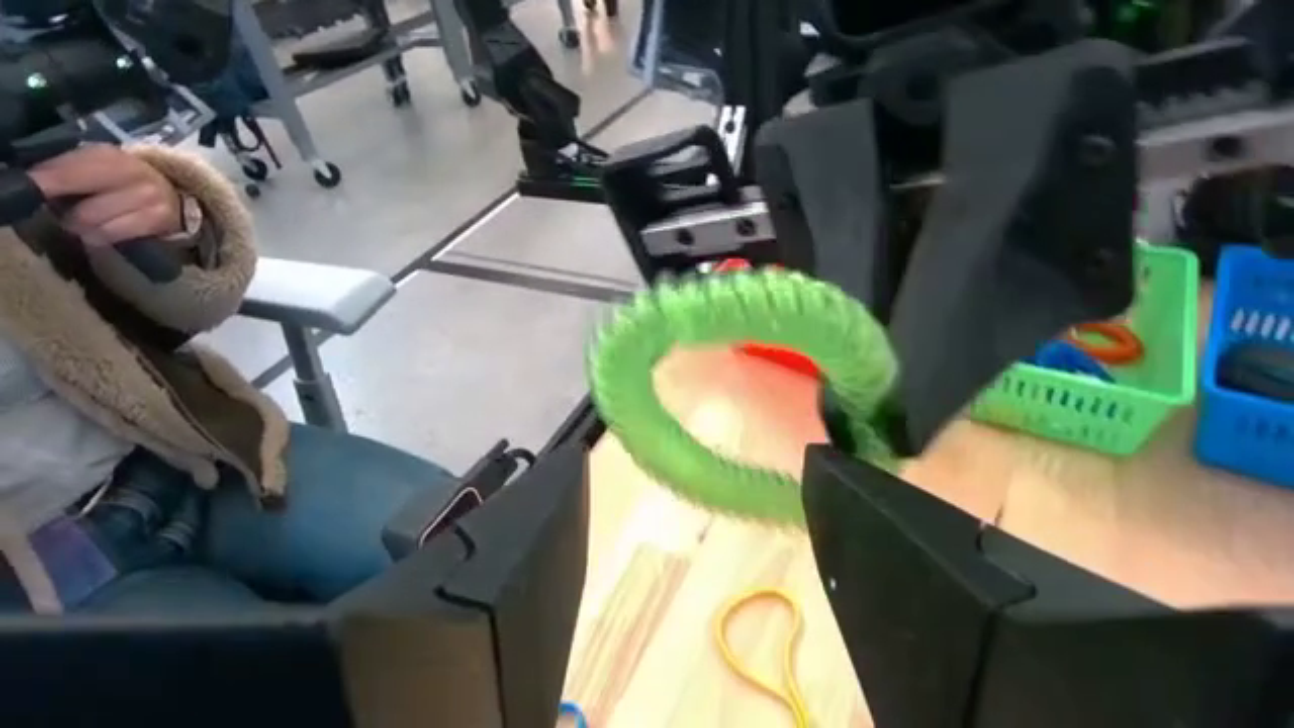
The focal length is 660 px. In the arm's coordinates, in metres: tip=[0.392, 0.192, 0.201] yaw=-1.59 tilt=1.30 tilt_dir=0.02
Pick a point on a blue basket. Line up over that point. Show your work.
Blue basket: pixel (1246, 423)
Spot straight below the gripper: (708, 471)
Offset right in the picture ≈ 0.262 m
Offset up in the picture ≈ 0.161 m
Picture right, in the arm's axes = (cos(yaw), sin(yaw)) = (cos(-1.59), sin(-1.59)) = (-0.019, -1.000)
Picture up, in the arm's axes = (-sin(yaw), cos(yaw)) = (1.000, -0.019)
Move = offset right × picture right + offset up × picture up = 0.262 × (-0.019, -1.000) + 0.161 × (1.000, -0.019) = (0.156, -0.265) m
New position = tip + move = (0.392, 0.192) + (0.156, -0.265) = (0.548, -0.073) m
Length of the move = √(0.156² + (-0.265)²) = 0.308 m
Already lined up (within 0.02 m)? 0.308 ≥ 0.02, so no
